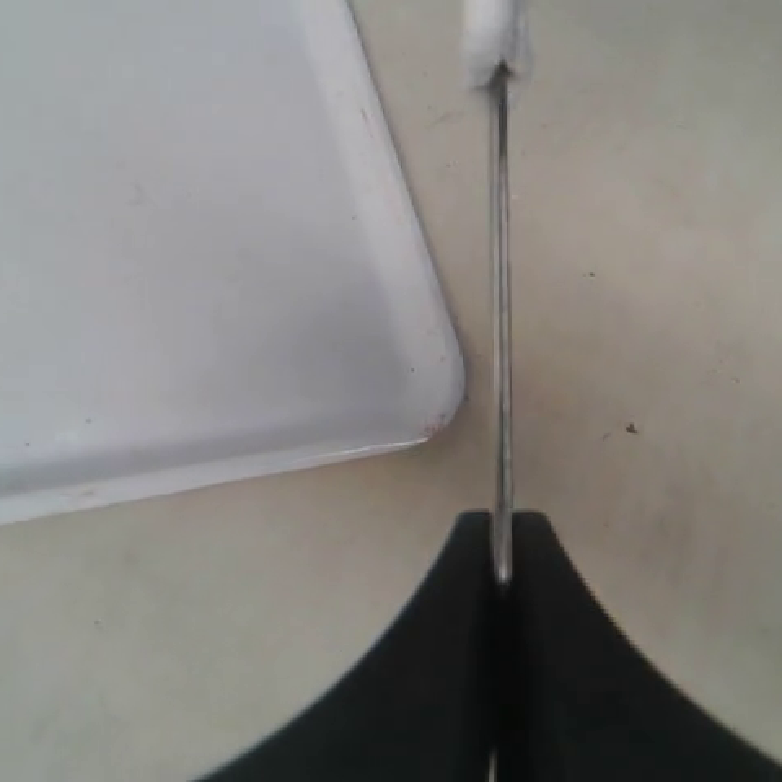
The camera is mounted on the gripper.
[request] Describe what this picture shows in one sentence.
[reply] A dark gripper holds a thin metal rod with a white piece at its far end, over a beige surface next to the corner of a white tray.
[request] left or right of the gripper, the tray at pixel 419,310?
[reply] left
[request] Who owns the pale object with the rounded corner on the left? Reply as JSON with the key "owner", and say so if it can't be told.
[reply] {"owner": "can't tell from the photo"}
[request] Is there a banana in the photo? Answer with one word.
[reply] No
